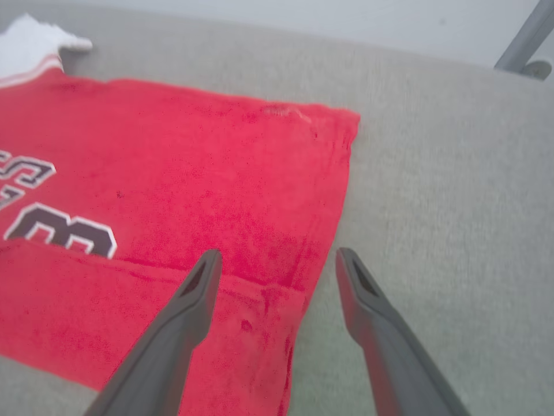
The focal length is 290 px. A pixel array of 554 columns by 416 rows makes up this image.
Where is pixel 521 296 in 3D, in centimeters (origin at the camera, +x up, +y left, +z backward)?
(-6.0, -16.8, -19.4)

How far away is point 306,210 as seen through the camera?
0.717ft

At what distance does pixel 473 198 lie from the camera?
0.23m

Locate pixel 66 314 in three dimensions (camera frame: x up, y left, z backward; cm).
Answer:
(-7.2, 14.3, -18.8)

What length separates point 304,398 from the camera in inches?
6.86

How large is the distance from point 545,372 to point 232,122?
286mm

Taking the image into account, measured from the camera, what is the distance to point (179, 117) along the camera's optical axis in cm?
25.7

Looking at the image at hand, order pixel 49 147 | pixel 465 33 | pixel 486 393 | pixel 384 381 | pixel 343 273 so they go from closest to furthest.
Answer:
pixel 384 381 → pixel 343 273 → pixel 486 393 → pixel 49 147 → pixel 465 33

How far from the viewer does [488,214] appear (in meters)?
0.22

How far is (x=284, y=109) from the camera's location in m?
0.26

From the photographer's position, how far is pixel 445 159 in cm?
24.1

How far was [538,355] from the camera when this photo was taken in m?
0.18

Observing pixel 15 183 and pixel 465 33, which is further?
pixel 465 33

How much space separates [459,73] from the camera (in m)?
0.29

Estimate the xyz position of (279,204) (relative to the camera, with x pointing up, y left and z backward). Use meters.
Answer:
(0.003, -0.002, -0.220)

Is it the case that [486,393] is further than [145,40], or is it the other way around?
[145,40]

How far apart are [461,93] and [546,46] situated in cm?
33.9

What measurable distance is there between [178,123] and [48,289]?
0.534 ft

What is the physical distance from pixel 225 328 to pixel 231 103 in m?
0.19

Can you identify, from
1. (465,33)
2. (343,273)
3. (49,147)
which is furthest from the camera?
(465,33)

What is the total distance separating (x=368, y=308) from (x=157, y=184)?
198 millimetres

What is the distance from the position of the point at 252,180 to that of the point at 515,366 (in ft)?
0.71

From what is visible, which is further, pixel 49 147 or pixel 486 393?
pixel 49 147
